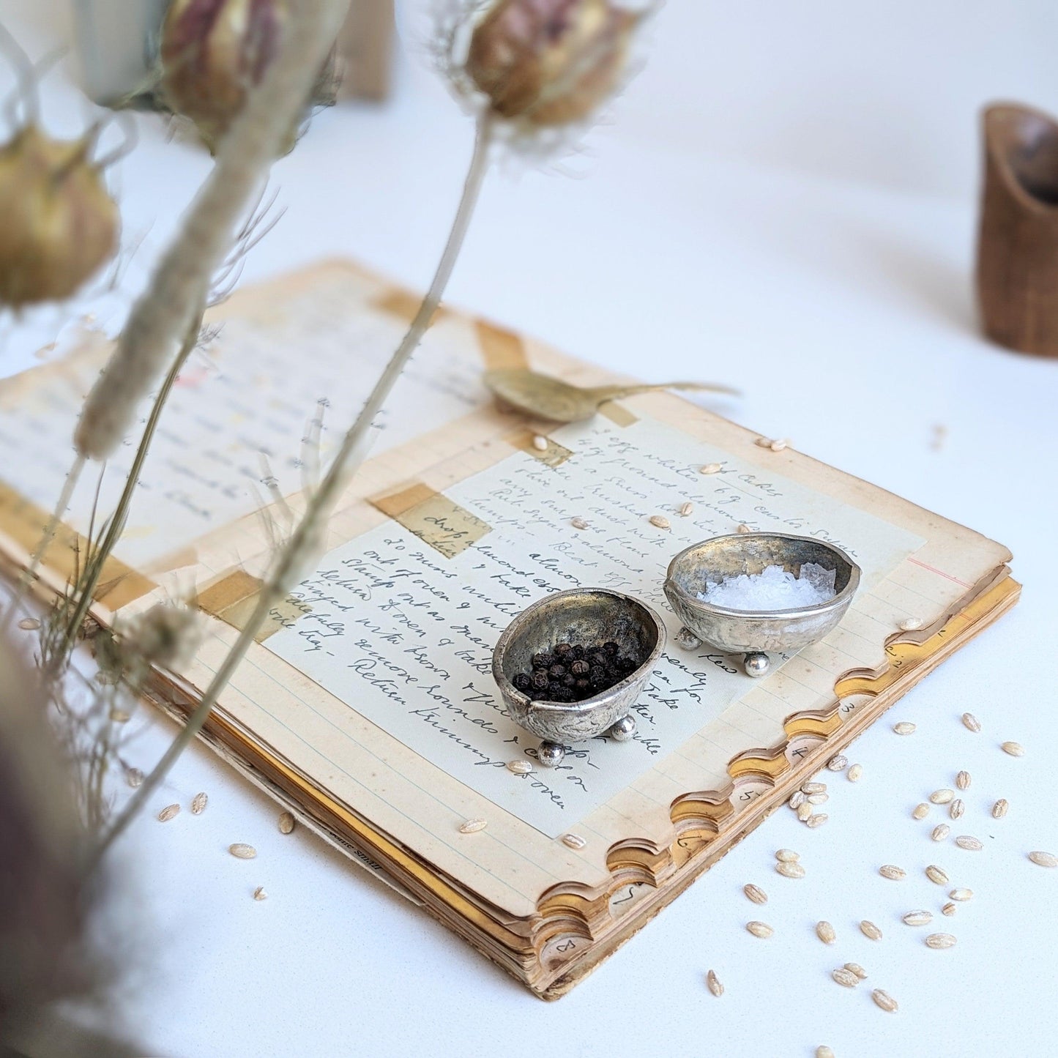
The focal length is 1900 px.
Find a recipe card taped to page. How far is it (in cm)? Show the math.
Location: (518, 556)
Endpoints: (312, 677), (878, 518)
Span in the image = √((878 - 312)² + (677 - 518)²) = 588 px
Real span ≈ 15.1 cm
Depth = focal length · real span / span in the image = 1900 · 15.1 / 588 = 48.8 cm
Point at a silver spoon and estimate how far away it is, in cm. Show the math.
Location: (570, 395)
Endpoints: (485, 382), (739, 395)
Span in the image = √((739 - 485)² + (395 - 382)²) = 254 px
Real span ≈ 7.5 cm
Depth = focal length · real span / span in the image = 1900 · 7.5 / 254 = 56.1 cm
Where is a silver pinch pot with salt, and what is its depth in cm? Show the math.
Location: (755, 623)
Endpoints: (668, 600), (857, 587)
Span in the image = √((857 - 668)² + (600 - 587)²) = 189 px
Real span ≈ 4.4 cm
Depth = focal length · real span / span in the image = 1900 · 4.4 / 189 = 44.2 cm
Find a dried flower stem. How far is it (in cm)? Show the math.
Location: (321, 494)
Endpoints: (93, 865), (490, 118)
Span in the image = √((490 - 93)² + (865 - 118)²) = 846 px
Real span ≈ 14.5 cm
Depth = focal length · real span / span in the image = 1900 · 14.5 / 846 = 32.6 cm
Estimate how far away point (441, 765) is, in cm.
42.8
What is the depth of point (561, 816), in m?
0.41
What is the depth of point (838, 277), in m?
0.70
